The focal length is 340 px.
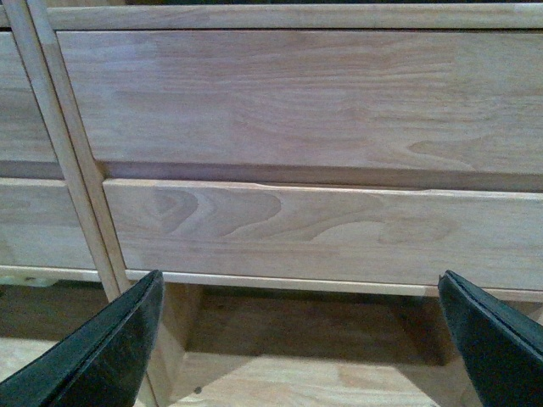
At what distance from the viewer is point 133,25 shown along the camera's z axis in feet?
1.007

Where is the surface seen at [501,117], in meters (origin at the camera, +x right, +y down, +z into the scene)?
(0.224, -0.088, 0.327)

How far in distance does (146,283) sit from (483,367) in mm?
88

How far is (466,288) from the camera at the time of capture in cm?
8.9

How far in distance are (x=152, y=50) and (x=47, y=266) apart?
14.59 inches

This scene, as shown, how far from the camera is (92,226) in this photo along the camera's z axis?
0.438 metres

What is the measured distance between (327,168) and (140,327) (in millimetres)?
319

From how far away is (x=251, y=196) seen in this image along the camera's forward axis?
1.304 feet

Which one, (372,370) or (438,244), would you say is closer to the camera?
(438,244)

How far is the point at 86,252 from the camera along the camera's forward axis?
1.547ft

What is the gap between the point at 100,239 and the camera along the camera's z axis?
45.2cm

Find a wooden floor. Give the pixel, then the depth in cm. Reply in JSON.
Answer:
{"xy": [306, 374], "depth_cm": 74.2}

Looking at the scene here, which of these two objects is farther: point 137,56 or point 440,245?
point 440,245

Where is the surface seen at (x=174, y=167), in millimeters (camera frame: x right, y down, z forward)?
(-113, -47, 395)

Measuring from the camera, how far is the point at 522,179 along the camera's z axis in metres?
0.368

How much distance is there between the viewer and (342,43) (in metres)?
0.300

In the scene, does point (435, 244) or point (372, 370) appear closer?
point (435, 244)

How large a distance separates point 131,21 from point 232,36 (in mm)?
93
